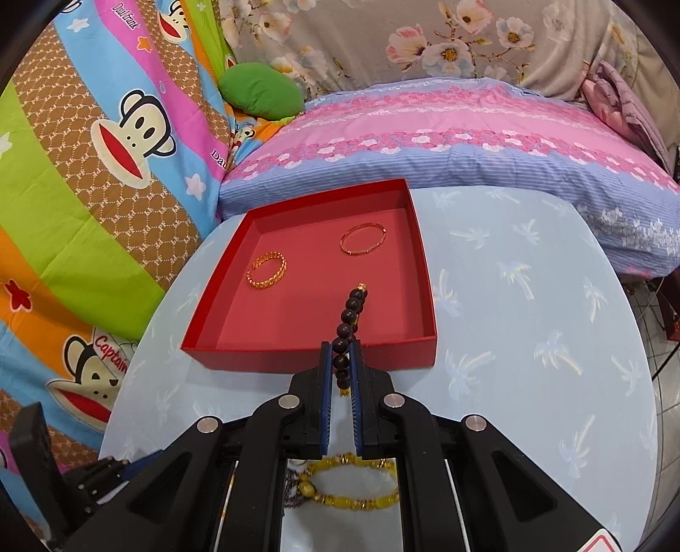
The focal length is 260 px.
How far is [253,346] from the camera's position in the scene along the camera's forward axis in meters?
0.269

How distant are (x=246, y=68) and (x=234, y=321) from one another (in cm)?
94.8

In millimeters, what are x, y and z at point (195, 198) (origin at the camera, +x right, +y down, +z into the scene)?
(-298, -178, 458)

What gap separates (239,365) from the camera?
9.25 inches

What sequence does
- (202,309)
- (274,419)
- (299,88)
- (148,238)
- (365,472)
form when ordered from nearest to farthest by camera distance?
(274,419), (365,472), (202,309), (148,238), (299,88)

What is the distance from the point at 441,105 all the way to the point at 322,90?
2.072 feet

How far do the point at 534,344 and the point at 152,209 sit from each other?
22.78 inches

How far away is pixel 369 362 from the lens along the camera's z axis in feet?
0.662

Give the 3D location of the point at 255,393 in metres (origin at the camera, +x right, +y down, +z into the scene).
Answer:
(-0.084, 0.106, 0.233)

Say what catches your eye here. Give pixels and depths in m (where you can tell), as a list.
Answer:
- monkey-print blanket (106, 149)
- green cushion (259, 91): 0.708 m
- red tray (301, 359): 0.206 m
- gold chain bangle (268, 270)
- black bead bracelet (351, 316)
- thin gold bangle (364, 240)

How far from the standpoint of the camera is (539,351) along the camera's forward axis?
0.588ft

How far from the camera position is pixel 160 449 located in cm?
20.5

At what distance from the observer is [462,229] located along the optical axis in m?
0.300

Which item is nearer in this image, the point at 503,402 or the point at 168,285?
the point at 503,402

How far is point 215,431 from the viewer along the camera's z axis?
0.204 feet

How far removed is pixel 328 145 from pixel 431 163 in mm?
250

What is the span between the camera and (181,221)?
0.426 meters

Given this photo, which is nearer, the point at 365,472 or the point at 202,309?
the point at 365,472
